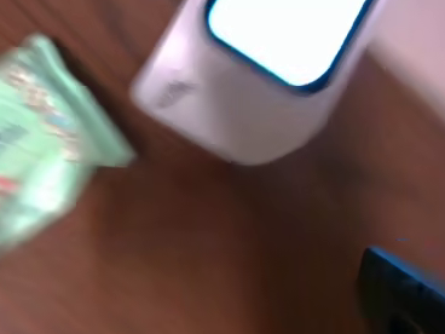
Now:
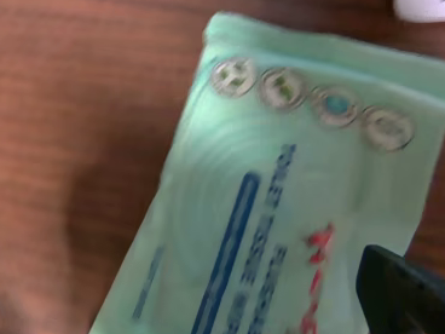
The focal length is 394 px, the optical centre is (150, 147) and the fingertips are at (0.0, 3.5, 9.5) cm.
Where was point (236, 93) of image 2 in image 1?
[15, 86]
